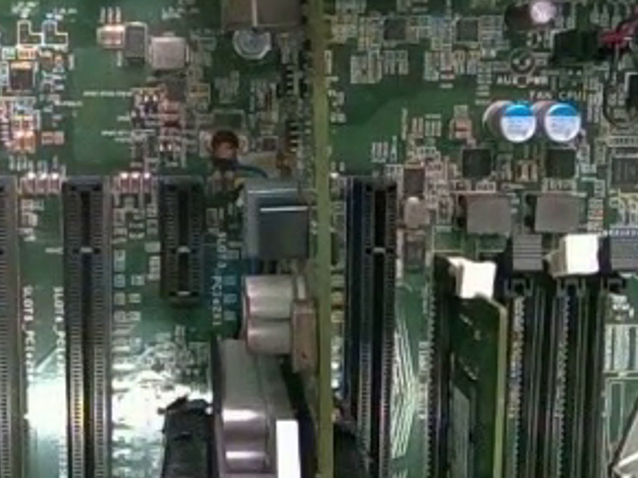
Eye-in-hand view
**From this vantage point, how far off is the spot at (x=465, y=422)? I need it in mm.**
185 mm

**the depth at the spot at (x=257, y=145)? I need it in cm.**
18.6 cm

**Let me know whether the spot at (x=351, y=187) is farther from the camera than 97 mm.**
Yes

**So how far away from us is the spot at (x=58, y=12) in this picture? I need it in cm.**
17.5 cm

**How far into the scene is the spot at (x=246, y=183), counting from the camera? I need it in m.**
0.167 m

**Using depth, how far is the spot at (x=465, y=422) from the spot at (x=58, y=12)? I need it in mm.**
120 mm

